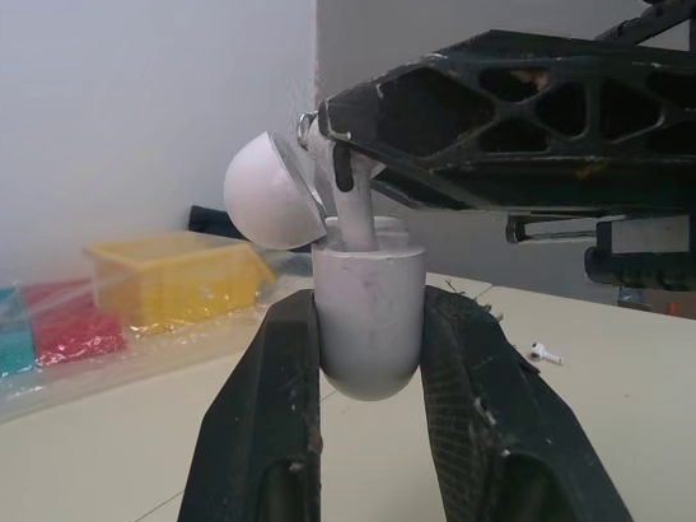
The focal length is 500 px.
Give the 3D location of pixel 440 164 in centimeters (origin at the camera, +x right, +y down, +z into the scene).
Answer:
(1.3, -1.4, 7.2)

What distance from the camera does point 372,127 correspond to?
70mm

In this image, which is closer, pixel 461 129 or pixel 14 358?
pixel 461 129

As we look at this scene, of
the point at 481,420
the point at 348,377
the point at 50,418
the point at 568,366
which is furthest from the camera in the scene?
the point at 568,366

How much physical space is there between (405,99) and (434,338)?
38 millimetres

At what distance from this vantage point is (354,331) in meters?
0.083

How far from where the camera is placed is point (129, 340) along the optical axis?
45.9cm

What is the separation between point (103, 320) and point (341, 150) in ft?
1.515

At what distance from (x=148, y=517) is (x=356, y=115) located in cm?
25.2

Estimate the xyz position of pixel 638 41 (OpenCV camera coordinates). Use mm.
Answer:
(65, -49, 111)

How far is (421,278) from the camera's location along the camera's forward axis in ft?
0.277

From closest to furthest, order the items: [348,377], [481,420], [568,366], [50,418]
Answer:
1. [481,420]
2. [348,377]
3. [50,418]
4. [568,366]

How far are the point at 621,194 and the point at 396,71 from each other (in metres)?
0.039

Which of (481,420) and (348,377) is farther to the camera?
(348,377)

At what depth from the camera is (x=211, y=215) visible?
2.389ft

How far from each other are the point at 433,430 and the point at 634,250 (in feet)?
0.189

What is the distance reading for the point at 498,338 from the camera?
75mm

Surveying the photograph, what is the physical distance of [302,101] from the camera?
0.927m

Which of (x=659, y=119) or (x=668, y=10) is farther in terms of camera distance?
(x=668, y=10)

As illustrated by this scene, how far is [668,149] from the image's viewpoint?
75 mm

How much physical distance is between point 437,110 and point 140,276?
47.8cm

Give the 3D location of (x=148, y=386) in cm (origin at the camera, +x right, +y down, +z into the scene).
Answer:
(-15.9, 10.0, 38.4)

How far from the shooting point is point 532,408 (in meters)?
0.064
